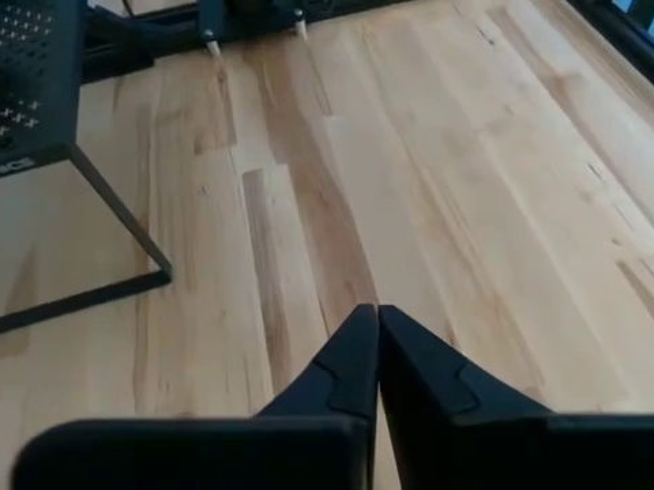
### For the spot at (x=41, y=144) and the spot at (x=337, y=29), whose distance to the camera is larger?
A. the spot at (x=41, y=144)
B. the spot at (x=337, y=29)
B

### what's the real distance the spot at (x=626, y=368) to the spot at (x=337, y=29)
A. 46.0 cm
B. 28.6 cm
A

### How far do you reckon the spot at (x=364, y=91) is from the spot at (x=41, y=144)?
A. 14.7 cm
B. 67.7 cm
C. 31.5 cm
C

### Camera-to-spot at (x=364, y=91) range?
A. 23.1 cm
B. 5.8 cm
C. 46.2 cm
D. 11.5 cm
C

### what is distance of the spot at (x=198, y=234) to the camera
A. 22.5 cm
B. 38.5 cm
B

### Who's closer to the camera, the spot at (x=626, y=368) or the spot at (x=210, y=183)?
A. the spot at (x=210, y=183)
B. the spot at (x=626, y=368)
B

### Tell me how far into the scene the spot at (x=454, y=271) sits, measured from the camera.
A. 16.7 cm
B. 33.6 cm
B

